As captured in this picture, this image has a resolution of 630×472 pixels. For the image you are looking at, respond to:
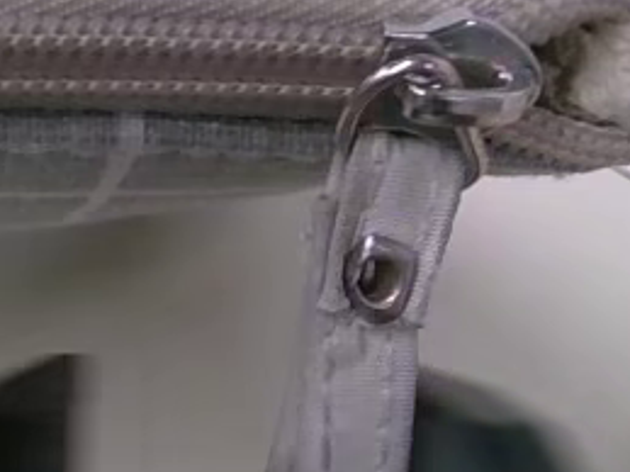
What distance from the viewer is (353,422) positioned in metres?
0.074

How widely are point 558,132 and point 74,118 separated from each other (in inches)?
1.70

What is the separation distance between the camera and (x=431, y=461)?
7.5cm

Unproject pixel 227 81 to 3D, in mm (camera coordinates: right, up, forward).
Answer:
(-7, 12, 78)

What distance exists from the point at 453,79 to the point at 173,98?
0.022 m

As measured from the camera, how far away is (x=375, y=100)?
0.262ft

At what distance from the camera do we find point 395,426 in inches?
2.97

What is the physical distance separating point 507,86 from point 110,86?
31mm

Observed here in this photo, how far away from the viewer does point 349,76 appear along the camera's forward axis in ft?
0.265

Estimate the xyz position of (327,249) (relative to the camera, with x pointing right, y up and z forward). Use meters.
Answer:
(0.001, -0.001, 0.079)

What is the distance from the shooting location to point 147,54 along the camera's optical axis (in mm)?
74

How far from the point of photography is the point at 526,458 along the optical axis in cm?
7.4

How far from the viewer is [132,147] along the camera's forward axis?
8.0 centimetres

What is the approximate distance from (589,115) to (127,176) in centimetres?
4.1

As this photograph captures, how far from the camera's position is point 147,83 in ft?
0.248

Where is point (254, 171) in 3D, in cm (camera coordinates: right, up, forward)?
(-0.6, 0.6, 8.8)
